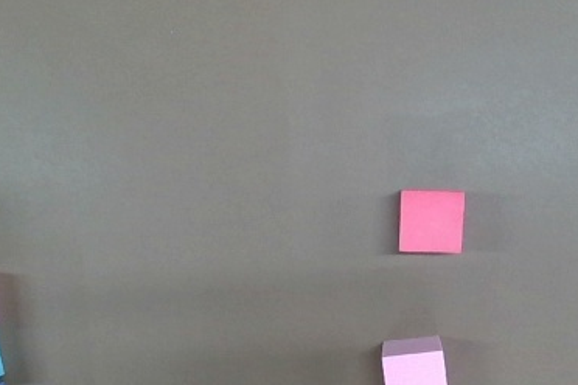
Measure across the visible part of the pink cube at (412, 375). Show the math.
Physical size ≈ 5.9 cm
Edge pixels: (384, 379), (444, 372)
Size in the image = √((444 − 384)² + (379 − 372)²) = 60 px
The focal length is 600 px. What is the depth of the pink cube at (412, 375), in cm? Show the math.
Depth = focal length × physical size ÷ size in the image = 600 × 5.9 ÷ 60 = 59.0 cm
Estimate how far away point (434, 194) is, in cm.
56.8
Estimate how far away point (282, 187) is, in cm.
63.4
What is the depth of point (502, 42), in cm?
60.3
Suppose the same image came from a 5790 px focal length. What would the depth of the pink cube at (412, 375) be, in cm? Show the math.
Depth = focal length × physical size ÷ size in the image = 5790 × 5.9 ÷ 60 = 569.4 cm
